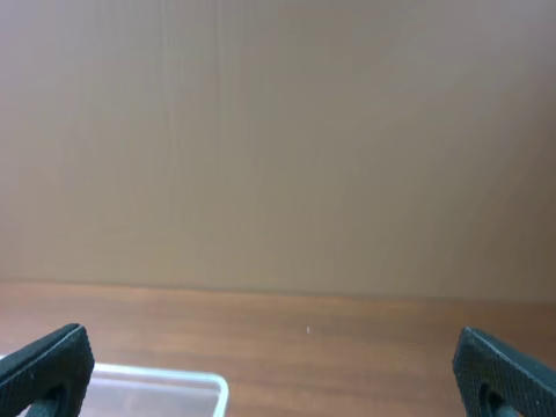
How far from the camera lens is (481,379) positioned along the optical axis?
84 mm

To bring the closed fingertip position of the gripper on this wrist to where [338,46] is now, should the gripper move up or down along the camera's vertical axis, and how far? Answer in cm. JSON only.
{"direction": "up", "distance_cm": 27.1}

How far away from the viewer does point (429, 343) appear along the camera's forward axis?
21.06 inches

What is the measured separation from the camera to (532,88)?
1.729 ft

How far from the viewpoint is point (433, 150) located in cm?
57.6

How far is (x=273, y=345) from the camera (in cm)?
54.7

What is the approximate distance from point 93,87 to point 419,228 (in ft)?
1.964

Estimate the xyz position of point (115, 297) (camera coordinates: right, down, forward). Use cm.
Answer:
(-30.8, 16.8, 70.6)

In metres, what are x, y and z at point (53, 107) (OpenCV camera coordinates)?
(-0.398, -0.180, 0.658)

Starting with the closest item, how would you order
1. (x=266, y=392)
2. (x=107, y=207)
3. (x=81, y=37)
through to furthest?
(x=266, y=392), (x=81, y=37), (x=107, y=207)

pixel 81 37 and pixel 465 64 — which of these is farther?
pixel 81 37

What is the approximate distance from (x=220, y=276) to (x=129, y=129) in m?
0.312

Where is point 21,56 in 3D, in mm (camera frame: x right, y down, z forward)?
(-442, -262, 636)

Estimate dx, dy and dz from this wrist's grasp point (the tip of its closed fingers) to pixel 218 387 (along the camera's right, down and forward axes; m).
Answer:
(-0.054, 0.130, 0.249)

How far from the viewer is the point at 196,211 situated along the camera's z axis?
0.679 m

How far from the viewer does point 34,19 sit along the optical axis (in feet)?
2.003

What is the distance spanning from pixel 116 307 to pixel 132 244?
0.396 ft

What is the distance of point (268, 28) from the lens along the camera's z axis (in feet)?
1.828

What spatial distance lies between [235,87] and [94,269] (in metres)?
0.469

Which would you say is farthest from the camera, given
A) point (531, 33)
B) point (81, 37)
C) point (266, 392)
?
point (81, 37)

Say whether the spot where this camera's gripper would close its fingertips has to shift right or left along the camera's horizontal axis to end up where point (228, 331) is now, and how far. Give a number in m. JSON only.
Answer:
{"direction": "left", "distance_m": 0.076}

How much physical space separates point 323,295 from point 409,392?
247 millimetres

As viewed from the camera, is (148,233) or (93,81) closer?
(93,81)

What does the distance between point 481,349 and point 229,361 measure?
482 mm

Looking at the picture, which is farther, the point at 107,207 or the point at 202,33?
the point at 107,207

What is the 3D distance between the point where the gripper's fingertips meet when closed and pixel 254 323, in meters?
0.533

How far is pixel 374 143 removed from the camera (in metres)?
0.587
